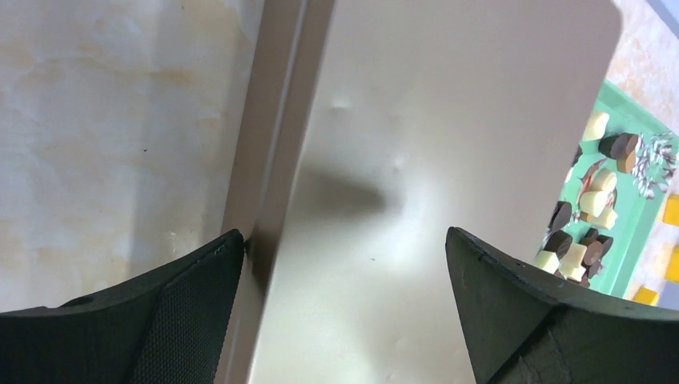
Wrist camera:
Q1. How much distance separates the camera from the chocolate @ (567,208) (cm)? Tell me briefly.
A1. About 35.2 cm from the camera.

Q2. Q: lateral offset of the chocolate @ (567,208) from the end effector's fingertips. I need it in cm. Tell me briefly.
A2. That's 22.7 cm to the right.

